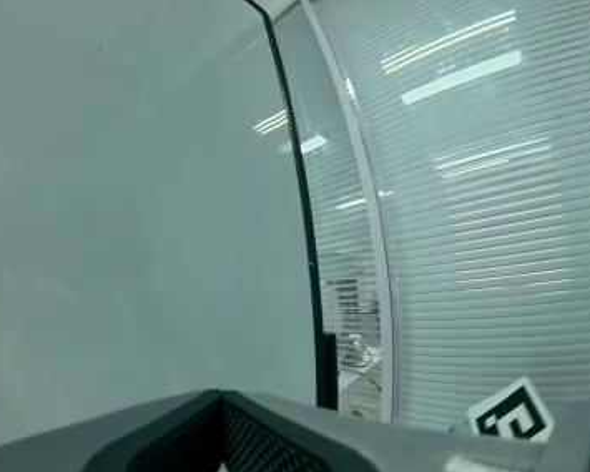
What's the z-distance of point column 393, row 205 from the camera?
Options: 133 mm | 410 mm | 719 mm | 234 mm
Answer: 719 mm
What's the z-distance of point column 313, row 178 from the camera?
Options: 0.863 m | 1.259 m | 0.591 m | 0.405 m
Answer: 0.863 m
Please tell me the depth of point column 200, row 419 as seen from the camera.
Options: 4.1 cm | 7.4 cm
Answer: 7.4 cm
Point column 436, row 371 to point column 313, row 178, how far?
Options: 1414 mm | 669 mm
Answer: 669 mm
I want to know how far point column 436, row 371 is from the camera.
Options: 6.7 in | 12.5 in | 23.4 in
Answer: 23.4 in
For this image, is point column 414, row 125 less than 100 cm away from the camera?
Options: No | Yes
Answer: Yes
